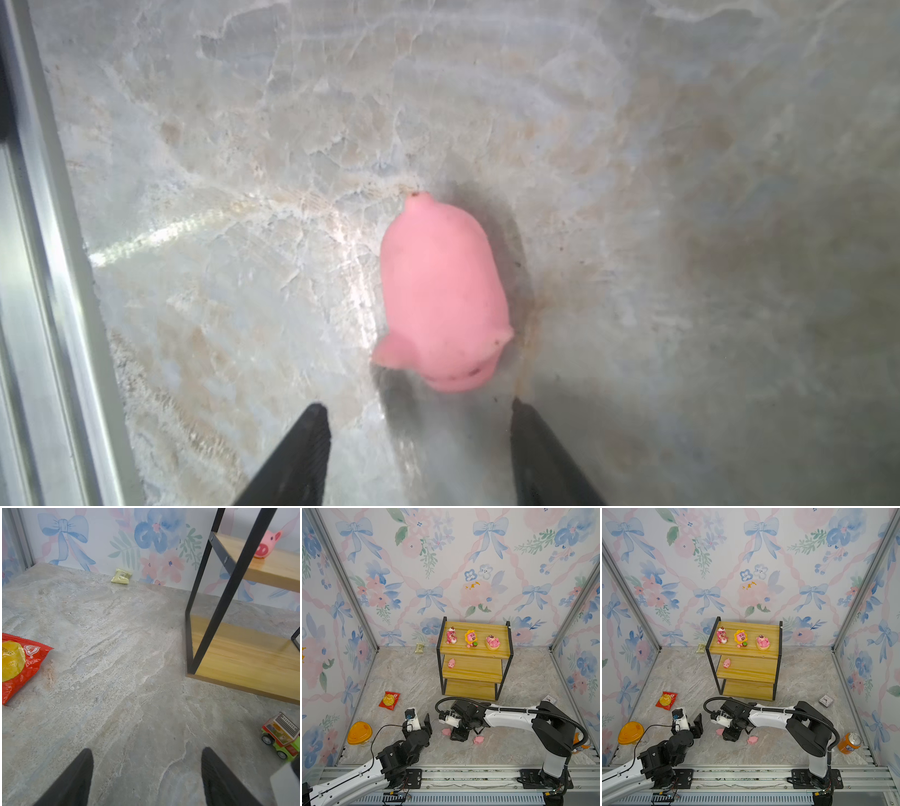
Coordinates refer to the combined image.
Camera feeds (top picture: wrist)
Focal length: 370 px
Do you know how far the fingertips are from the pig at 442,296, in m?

0.034

